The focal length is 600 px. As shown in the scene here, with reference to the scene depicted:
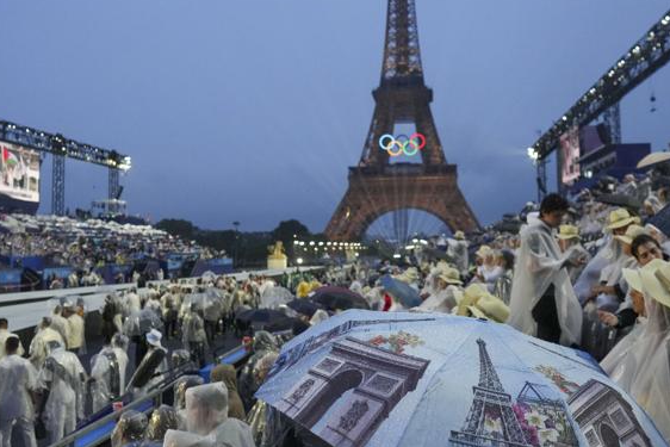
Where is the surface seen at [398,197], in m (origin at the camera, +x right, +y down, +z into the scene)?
(5.87, -2.39, 55.14)

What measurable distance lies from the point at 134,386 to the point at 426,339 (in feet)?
22.3

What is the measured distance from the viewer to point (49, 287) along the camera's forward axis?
78.9ft

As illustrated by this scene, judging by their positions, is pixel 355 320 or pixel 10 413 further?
pixel 10 413

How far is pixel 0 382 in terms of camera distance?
7.72 meters

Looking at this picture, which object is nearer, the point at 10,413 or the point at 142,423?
the point at 142,423

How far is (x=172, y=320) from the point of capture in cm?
1777

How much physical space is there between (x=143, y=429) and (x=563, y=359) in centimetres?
307

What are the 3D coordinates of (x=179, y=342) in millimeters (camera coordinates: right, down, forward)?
(-4410, 3405, 17424)

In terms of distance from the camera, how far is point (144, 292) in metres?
20.4

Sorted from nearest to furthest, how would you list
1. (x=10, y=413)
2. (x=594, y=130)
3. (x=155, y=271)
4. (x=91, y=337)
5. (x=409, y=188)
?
(x=10, y=413) < (x=91, y=337) < (x=155, y=271) < (x=594, y=130) < (x=409, y=188)

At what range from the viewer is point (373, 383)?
175cm

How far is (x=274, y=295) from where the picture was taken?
60.4 ft

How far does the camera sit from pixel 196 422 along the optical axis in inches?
159

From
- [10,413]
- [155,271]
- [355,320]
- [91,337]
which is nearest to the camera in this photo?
[355,320]

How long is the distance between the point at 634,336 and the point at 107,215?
2545 inches

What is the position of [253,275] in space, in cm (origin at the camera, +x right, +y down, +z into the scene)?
(-367, 239, 2760)

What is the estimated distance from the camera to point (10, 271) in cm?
2309

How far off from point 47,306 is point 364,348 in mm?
15540

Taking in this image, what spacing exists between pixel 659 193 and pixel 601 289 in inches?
227

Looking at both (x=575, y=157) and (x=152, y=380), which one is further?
(x=575, y=157)

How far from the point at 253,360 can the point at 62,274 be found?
67.7 ft

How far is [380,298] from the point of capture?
37.7ft
